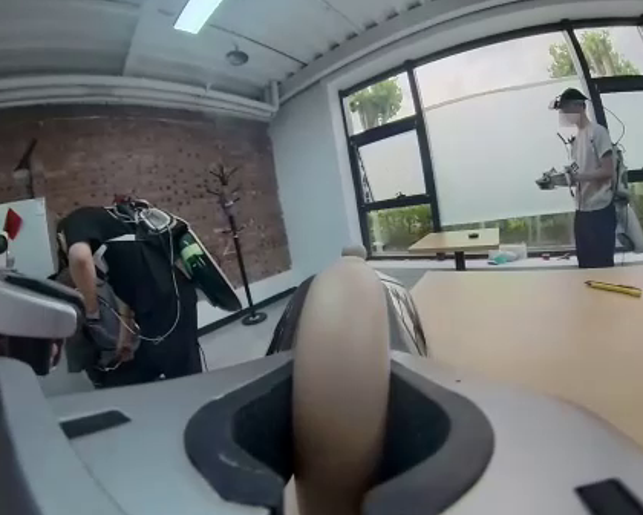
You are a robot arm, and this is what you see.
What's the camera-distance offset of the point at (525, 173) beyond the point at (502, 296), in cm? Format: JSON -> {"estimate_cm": 100}
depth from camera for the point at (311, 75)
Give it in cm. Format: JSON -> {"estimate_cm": 217}
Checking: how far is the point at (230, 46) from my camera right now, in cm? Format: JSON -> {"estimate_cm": 166}
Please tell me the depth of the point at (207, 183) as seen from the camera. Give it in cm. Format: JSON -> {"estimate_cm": 240}
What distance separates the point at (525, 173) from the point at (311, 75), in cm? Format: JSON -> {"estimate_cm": 245}
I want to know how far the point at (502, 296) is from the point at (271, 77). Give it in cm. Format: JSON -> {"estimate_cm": 312}
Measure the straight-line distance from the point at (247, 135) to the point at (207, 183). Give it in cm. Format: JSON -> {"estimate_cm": 85}
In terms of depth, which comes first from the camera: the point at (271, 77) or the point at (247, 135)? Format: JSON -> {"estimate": "point at (271, 77)"}
